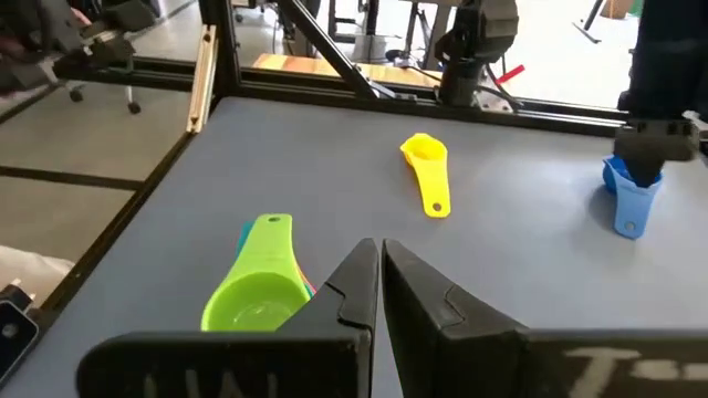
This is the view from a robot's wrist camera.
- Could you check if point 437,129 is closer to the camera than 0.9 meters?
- yes
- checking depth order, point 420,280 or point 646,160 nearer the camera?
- point 420,280
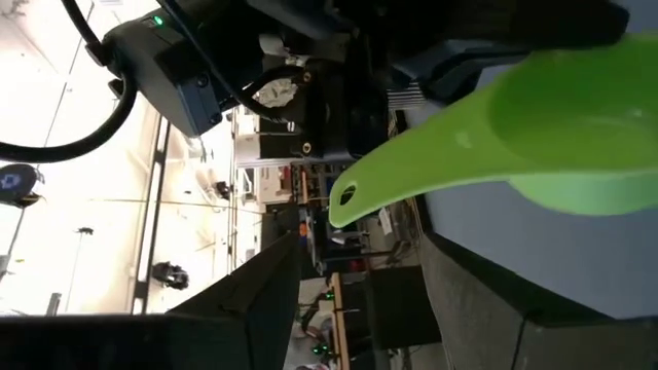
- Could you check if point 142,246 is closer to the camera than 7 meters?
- yes
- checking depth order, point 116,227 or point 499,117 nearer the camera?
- point 499,117
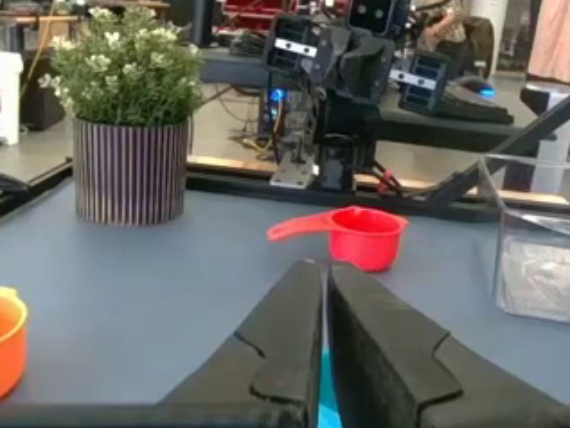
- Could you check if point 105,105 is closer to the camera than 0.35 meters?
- no
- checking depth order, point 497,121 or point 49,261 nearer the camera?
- point 49,261
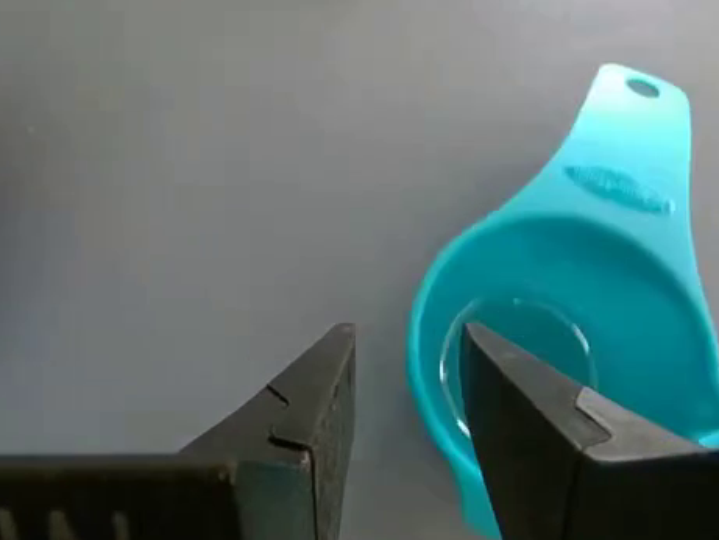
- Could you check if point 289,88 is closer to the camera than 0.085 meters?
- no
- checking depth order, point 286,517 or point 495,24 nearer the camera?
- point 286,517
